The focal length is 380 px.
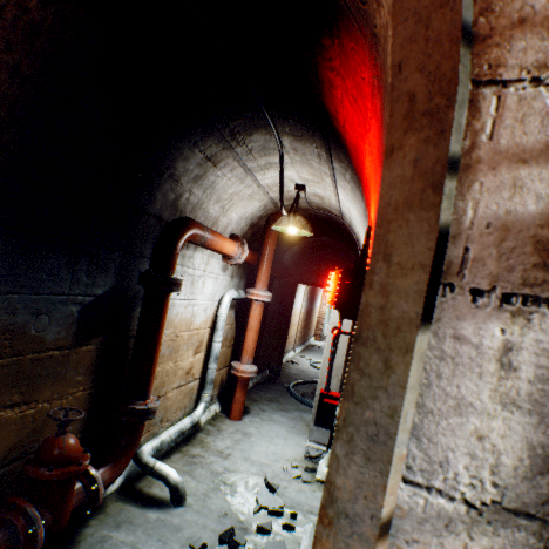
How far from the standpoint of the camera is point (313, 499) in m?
3.48

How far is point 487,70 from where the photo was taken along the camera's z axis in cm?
63

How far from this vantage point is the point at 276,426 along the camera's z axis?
5.19m

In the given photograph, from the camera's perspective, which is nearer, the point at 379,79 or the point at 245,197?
the point at 379,79

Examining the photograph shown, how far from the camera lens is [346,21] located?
126 cm

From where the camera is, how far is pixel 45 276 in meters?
2.06

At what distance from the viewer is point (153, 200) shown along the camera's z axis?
2.90m

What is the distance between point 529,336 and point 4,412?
237 centimetres

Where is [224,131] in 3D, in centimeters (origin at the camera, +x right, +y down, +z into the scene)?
(-39, -108, 291)

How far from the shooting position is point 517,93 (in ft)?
2.02

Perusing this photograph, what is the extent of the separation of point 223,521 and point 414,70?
324 cm

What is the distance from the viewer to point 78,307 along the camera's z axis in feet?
7.69

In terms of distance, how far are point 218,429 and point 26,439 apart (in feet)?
9.31

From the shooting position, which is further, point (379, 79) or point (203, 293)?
point (203, 293)

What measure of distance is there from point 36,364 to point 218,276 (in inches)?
104

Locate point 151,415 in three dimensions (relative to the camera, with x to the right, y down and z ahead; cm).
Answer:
(-99, 115, 294)

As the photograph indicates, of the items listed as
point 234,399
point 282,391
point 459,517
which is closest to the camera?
point 459,517

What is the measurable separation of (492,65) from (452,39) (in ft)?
0.25

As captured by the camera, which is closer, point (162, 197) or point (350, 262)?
point (162, 197)

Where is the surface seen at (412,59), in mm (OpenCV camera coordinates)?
(245, -383, 700)

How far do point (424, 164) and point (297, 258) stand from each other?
7.74m

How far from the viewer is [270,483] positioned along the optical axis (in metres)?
3.35

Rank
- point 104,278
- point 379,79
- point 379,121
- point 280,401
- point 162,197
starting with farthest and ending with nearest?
1. point 280,401
2. point 162,197
3. point 104,278
4. point 379,121
5. point 379,79
